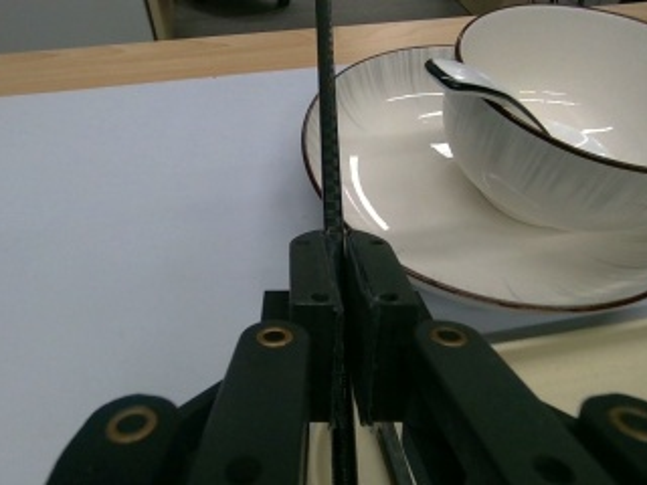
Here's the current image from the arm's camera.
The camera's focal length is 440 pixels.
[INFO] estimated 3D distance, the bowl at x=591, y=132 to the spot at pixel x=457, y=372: 203 mm
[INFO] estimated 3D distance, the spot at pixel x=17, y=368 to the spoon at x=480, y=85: 197 mm
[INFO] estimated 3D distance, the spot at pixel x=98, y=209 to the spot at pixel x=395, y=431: 173 mm
